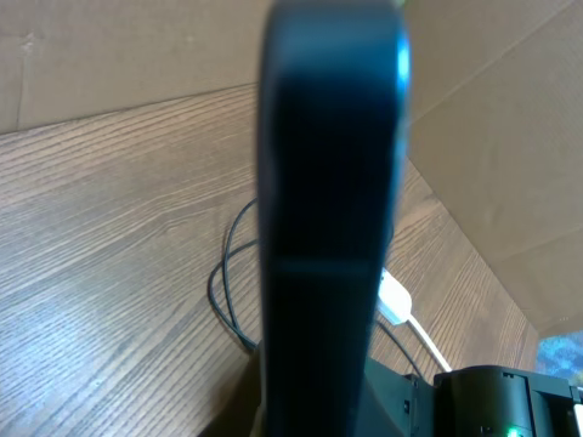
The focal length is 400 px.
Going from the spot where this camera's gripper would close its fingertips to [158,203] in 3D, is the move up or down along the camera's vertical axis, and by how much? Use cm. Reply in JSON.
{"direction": "up", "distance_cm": 5.3}

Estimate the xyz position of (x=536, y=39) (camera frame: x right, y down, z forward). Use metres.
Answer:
(0.450, -0.329, 0.721)

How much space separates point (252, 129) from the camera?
65.3cm

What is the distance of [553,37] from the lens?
0.71 m

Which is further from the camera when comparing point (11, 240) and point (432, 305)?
point (432, 305)

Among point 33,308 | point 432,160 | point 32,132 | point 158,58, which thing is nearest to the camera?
point 33,308

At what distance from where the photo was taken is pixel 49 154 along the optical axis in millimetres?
431

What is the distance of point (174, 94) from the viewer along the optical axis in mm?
571

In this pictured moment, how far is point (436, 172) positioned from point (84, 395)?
81.6 centimetres

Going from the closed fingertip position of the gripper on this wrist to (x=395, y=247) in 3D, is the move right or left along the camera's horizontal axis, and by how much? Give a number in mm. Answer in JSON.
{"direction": "right", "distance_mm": 196}

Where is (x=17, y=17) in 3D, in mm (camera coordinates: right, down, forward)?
(-226, -166, 322)

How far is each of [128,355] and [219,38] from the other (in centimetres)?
40.7

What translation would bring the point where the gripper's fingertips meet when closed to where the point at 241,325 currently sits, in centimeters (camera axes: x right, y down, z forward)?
(-5.9, 9.5, 37.7)

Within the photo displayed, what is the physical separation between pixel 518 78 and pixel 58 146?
2.597 feet

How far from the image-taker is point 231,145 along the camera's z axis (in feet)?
2.00

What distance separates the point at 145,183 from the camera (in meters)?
0.49

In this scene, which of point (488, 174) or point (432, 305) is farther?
point (488, 174)

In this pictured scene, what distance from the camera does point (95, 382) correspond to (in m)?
0.36

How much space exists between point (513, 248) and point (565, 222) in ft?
0.38

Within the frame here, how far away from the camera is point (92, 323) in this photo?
0.38 metres

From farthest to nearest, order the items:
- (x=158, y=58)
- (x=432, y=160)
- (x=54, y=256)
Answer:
(x=432, y=160)
(x=158, y=58)
(x=54, y=256)

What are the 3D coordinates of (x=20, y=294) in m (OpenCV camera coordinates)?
(-0.248, 0.069, 0.355)

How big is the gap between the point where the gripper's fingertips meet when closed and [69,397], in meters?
0.34

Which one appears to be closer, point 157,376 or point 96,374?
point 96,374

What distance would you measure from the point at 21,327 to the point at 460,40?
86.3cm

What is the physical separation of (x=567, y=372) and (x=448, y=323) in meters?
0.47

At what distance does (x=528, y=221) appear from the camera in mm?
840
